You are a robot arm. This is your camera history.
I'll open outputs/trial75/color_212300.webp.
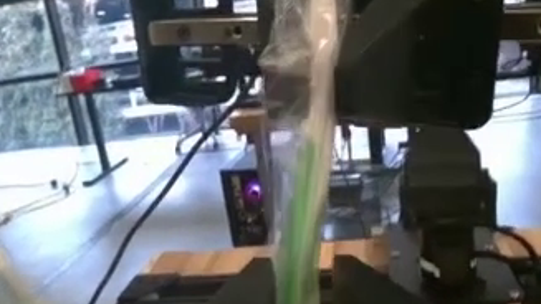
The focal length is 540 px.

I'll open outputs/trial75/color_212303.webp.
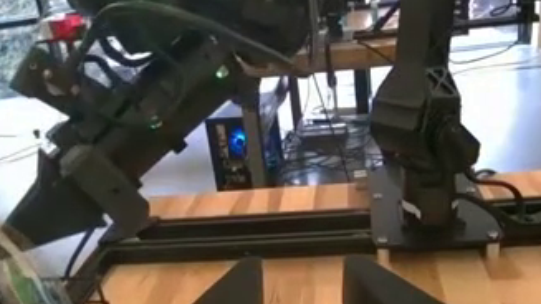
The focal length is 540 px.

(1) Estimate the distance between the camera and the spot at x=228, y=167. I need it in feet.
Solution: 8.3
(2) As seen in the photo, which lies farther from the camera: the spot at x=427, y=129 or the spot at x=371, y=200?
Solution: spot at x=371, y=200
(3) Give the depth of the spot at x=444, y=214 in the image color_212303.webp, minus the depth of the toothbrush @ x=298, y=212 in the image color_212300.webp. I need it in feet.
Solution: 1.4
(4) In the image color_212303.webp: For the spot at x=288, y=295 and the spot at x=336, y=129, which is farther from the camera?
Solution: spot at x=336, y=129
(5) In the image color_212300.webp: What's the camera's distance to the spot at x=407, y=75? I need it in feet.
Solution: 0.5
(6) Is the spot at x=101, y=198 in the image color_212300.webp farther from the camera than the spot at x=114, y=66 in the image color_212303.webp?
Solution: yes
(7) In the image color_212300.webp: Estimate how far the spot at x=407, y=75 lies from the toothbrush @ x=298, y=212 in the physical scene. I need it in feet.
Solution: 0.2
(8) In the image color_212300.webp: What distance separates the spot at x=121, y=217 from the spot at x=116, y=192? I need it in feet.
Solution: 2.0
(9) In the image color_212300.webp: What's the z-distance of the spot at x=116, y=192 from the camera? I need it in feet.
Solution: 13.3
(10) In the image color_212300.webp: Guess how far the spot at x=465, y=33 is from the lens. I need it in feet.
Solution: 0.5
